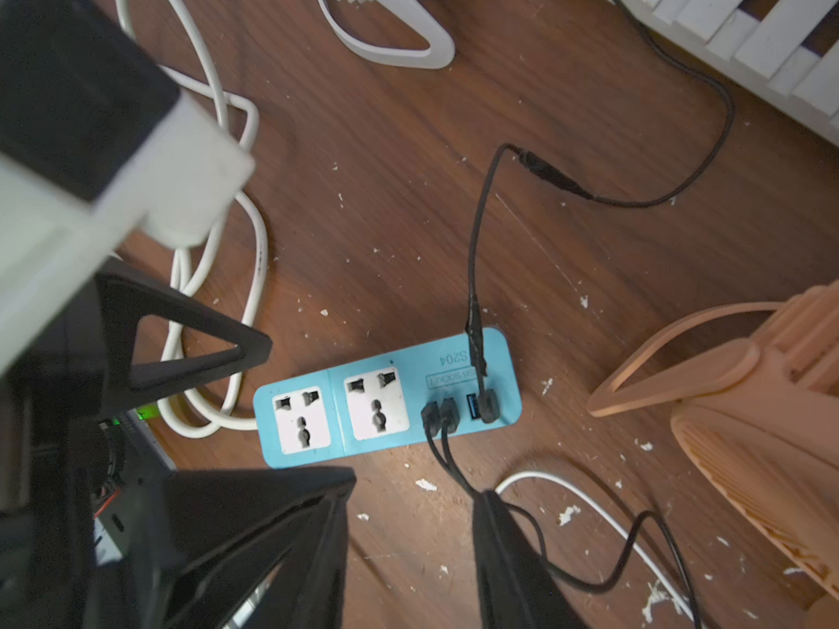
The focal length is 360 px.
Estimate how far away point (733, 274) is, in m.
0.18
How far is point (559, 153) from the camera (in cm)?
20.9
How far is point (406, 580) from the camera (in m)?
0.23
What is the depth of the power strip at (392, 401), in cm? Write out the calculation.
Physical size ≈ 15.3 cm
Endpoints: (259, 433), (513, 372)
Size in pixels = sqrt((513 - 259)^2 + (433 - 372)^2) = 261 px
Distance from the camera = focal length * physical size / size in pixels = 360 * 15.3 / 261 = 21.1 cm
